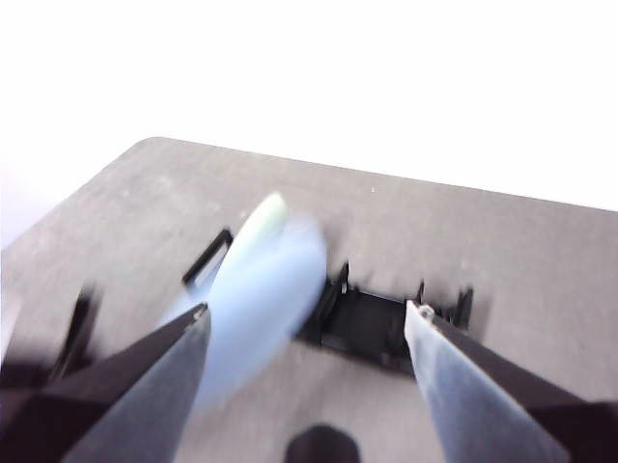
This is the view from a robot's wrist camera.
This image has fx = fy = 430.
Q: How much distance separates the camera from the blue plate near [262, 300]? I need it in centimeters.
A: 44.8 centimeters
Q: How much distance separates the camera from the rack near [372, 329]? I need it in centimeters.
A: 61.2 centimeters
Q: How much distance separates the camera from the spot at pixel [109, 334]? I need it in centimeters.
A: 67.6 centimeters
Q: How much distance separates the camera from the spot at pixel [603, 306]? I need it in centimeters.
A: 59.5 centimeters
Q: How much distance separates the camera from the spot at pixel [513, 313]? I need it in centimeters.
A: 60.7 centimeters
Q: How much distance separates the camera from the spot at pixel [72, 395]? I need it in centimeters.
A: 7.3 centimeters
